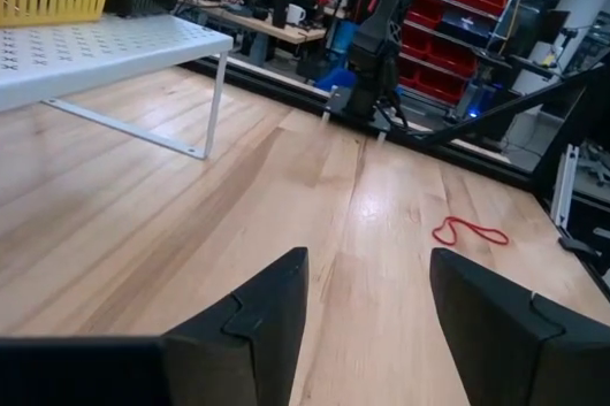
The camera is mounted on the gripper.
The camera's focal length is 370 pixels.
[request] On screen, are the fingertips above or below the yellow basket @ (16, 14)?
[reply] Below
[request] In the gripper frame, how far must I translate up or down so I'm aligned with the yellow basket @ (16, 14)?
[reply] Up by 8.4 cm
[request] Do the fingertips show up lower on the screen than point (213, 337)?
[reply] No
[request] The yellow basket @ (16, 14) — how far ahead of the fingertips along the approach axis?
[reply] 13.5 cm
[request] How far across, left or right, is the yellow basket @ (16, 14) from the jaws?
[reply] Left by 19.2 cm
